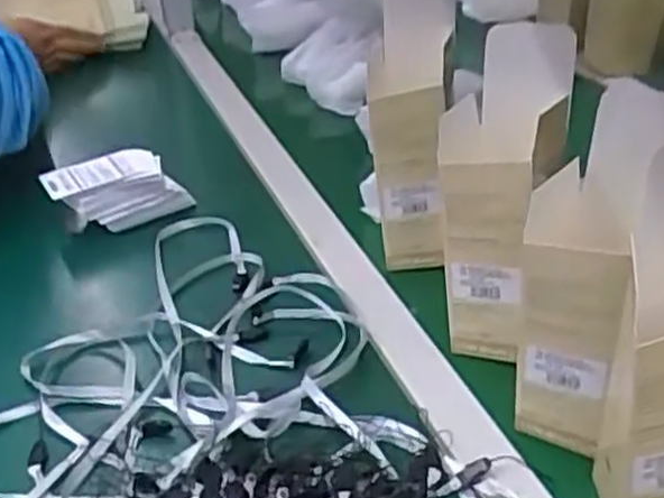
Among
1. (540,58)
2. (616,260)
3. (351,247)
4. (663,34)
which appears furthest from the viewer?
(663,34)

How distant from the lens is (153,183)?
0.858 metres

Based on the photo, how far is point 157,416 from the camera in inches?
24.00

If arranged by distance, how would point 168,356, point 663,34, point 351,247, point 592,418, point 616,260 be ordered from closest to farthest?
point 616,260 < point 592,418 < point 168,356 < point 351,247 < point 663,34

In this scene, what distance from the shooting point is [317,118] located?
3.864ft

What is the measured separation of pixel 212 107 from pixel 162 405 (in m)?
0.585

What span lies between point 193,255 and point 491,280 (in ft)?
1.073

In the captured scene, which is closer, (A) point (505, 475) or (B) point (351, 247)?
(A) point (505, 475)

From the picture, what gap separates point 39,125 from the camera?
3.072ft

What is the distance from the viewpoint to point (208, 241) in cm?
83.7

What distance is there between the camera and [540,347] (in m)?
0.525

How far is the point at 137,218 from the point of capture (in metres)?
0.852

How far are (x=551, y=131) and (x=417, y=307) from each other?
0.806 feet

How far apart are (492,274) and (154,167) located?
39.7 cm

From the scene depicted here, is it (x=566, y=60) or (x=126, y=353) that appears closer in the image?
(x=566, y=60)

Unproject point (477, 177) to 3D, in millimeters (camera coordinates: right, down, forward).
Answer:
(100, -49, 583)

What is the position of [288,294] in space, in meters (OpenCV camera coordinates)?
(-0.036, 0.038, 0.707)

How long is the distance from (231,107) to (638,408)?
765 mm

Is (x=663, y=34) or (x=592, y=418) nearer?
(x=592, y=418)

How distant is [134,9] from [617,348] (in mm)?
1116

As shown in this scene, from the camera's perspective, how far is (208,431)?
1.928ft

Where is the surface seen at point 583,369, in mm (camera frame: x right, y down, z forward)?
(157, 75, 524)

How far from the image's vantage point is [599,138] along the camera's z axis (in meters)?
0.486
